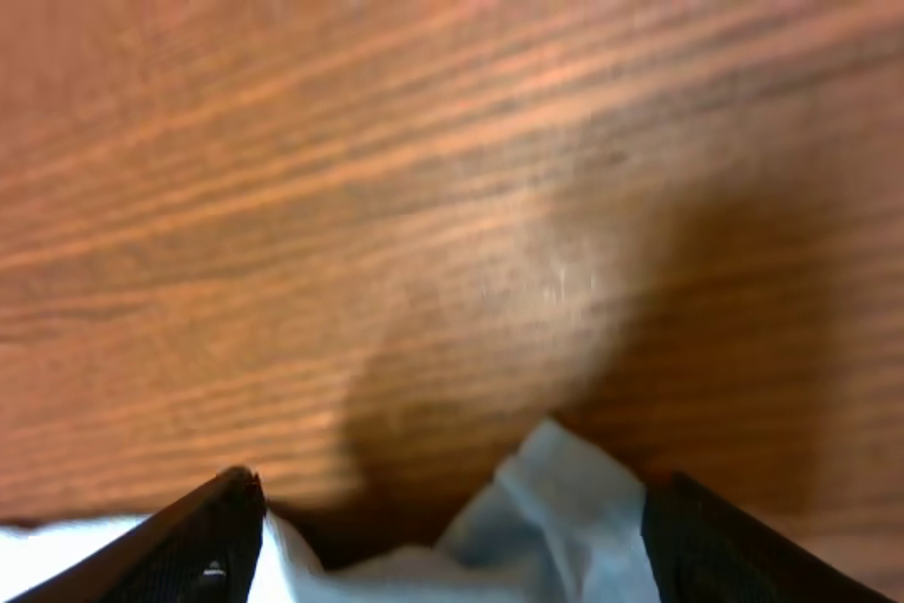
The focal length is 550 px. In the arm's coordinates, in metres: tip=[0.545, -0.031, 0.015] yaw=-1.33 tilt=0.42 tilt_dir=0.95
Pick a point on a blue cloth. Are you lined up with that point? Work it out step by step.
Blue cloth: pixel (541, 543)
Where the gripper would land: (478, 455)
Offset right in the image: about 0.014 m
Offset up in the image: about -0.016 m
Image right, in the arm's axes = (cos(yaw), sin(yaw)) = (cos(-1.33), sin(-1.33)) = (0.238, -0.971)
Image up, in the arm's axes = (-sin(yaw), cos(yaw)) = (0.971, 0.238)
Move = offset right * image right + offset up * image up = 0.014 * (0.238, -0.971) + (-0.016) * (0.971, 0.238) = (-0.012, -0.017) m
Goal = tip + move = (0.545, -0.031) + (-0.012, -0.017) = (0.533, -0.048) m
Distance to move = sqrt((-0.012)^2 + (-0.017)^2) = 0.021 m
Lined up (within 0.02 m)? 0.021 >= 0.02, so no
